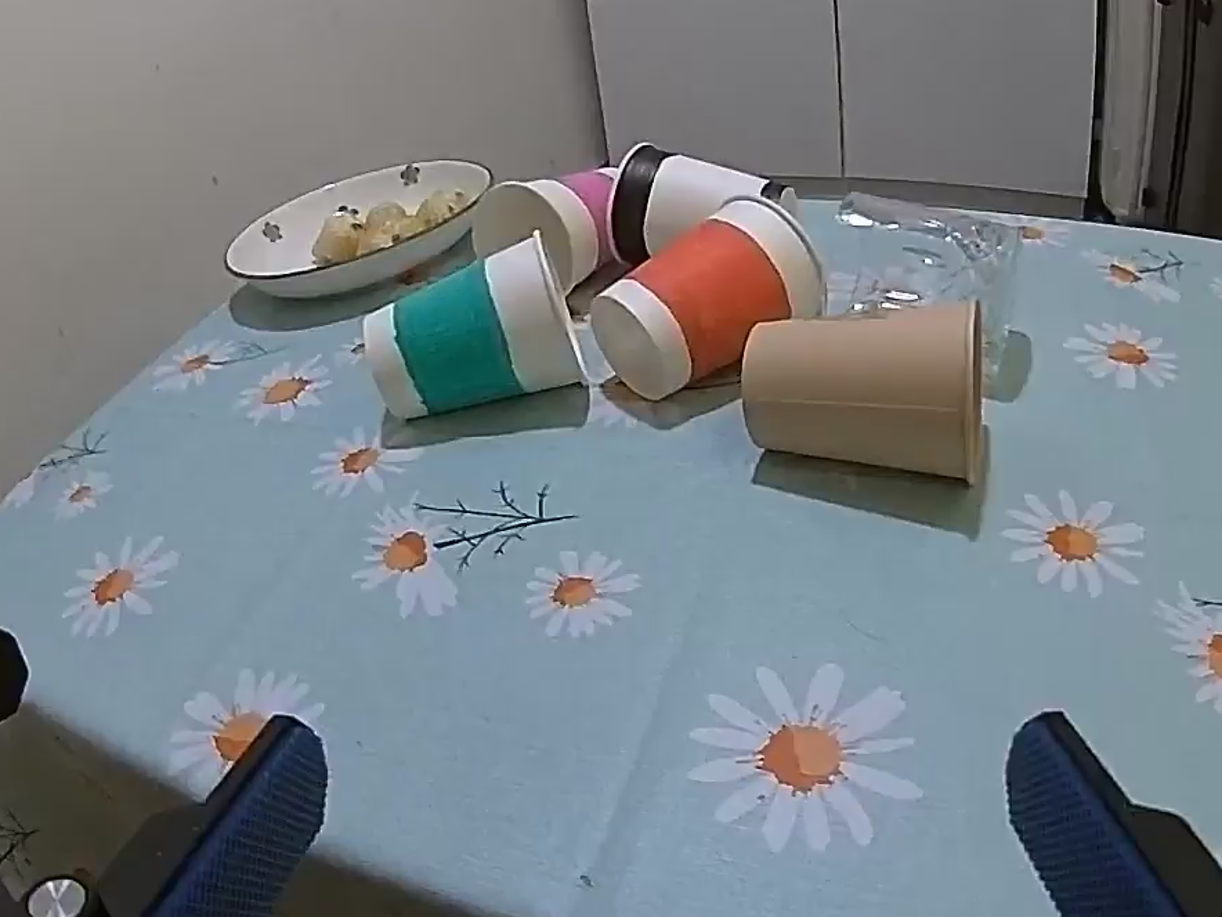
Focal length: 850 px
Question: Work out how far the teal-banded paper cup at x=490, y=332 is from the camera's viewpoint. Tell me briefly.
Answer: 35.9 centimetres.

Question: depth of the tan cup at x=843, y=389
Answer in a sentence.
Answer: It's roughly 29.8 centimetres from the lens.

Question: The tan cup at x=843, y=389: how wide? Tell me briefly.
Answer: Probably around 5.3 centimetres.

Question: Can you estimate how far the tan cup at x=843, y=389 is from the teal-banded paper cup at x=490, y=332? Tell me briefly.
Answer: Close to 15.6 centimetres.

Question: How far should the jaws open to grab the teal-banded paper cup at x=490, y=332? Answer in a sentence.
Answer: I'd estimate 6.0 centimetres.

